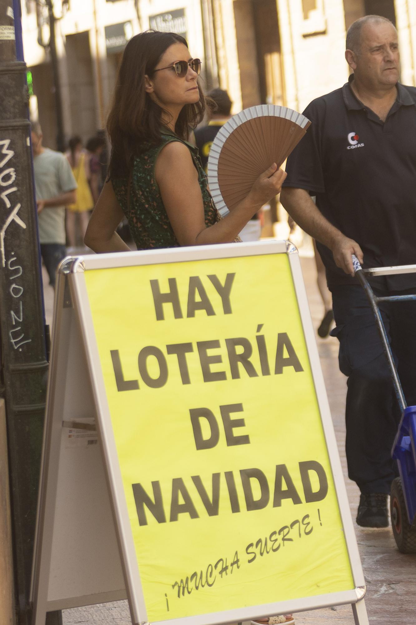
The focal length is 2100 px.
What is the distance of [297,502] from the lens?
18.5ft

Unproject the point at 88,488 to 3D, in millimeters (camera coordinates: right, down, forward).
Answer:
(-356, 526, 6266)

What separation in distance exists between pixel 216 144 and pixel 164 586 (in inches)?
73.1

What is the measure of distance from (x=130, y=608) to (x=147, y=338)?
0.77m

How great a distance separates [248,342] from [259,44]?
35363 mm

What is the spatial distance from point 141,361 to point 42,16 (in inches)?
2182

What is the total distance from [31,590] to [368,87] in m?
3.51

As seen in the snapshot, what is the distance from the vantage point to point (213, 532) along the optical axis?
5473 mm

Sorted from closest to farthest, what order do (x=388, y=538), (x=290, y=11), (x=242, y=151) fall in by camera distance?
(x=242, y=151)
(x=388, y=538)
(x=290, y=11)

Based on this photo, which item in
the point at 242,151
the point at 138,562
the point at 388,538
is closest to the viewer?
the point at 138,562

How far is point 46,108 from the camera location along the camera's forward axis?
6562 centimetres

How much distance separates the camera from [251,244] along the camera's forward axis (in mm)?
5824

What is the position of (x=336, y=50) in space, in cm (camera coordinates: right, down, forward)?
(208, -424, 3397)

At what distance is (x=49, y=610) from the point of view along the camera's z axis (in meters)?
6.26

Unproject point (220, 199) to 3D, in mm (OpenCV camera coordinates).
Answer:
(38, -356, 6598)

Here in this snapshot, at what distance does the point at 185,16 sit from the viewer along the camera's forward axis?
161ft

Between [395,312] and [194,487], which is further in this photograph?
[395,312]

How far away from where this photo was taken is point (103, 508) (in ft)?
20.9

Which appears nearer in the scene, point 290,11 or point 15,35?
point 15,35

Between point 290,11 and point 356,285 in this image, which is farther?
point 290,11

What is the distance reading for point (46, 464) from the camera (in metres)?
6.10

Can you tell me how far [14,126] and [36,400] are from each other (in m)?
0.89

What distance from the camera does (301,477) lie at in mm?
5660
